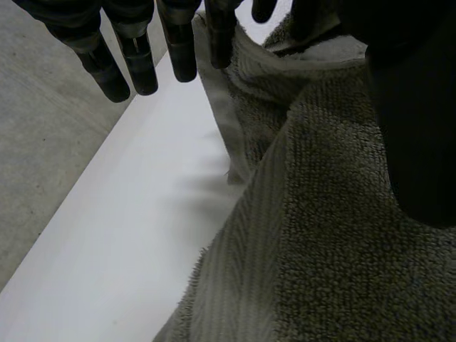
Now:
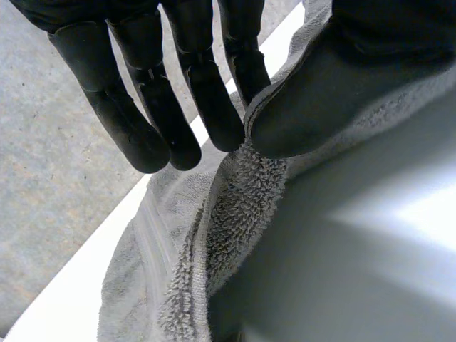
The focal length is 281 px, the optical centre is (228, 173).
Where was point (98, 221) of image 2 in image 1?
[20, 253]
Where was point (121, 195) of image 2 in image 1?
[48, 213]
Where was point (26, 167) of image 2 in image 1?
out of view
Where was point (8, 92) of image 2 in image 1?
out of view
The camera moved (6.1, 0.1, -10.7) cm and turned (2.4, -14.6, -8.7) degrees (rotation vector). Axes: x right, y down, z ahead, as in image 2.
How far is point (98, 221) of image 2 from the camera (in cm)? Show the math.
Match in image 1: (20, 253)
Lens distortion: small
Without the rotation = (20, 253) rotated by (-2.4, 14.6, 8.7) degrees = (105, 230)
Disparity in y = 230 - 221 = 9 px, too small to triangulate
Depth ≈ 66.2 cm
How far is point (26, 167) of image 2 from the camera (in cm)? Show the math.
Match in image 1: out of view, so can't triangulate
Depth ≈ 58.9 cm
